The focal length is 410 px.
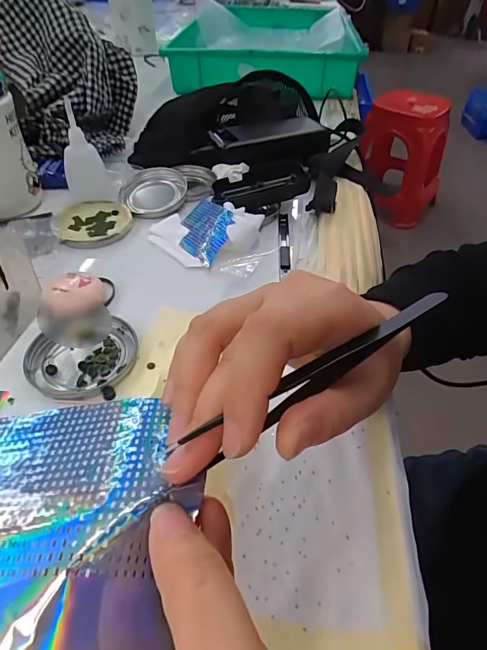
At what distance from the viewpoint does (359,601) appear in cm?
21.2

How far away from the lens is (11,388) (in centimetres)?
30.0

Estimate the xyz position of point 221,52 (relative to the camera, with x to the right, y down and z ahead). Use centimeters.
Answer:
(-3.7, -46.5, 69.6)

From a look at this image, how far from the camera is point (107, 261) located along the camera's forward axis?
1.311 feet

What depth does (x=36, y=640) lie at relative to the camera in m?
0.117

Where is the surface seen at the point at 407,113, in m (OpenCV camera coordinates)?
(0.698, -0.898, 1.718)

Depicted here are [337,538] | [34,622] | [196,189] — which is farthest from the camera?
[196,189]

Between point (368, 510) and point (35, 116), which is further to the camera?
point (35, 116)

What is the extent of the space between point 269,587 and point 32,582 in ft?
0.437

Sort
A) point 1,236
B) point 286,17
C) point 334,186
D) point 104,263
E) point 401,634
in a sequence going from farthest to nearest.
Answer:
point 286,17 → point 334,186 → point 104,263 → point 1,236 → point 401,634

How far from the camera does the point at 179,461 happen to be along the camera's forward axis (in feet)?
0.472

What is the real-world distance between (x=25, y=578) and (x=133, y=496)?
1.42 inches

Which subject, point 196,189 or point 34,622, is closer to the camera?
point 34,622

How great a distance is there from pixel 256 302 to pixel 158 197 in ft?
1.208

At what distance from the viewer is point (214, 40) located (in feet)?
3.367

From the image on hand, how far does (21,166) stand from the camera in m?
0.434

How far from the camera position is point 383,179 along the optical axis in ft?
7.061

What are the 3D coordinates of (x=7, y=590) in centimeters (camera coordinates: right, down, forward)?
(-6.7, 7.5, 12.1)

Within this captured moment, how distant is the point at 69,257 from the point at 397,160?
7.064 ft

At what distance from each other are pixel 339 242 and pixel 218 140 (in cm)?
21.3

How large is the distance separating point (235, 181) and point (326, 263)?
0.536 ft

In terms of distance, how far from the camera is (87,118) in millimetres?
541

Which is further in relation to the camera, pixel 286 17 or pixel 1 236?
pixel 286 17
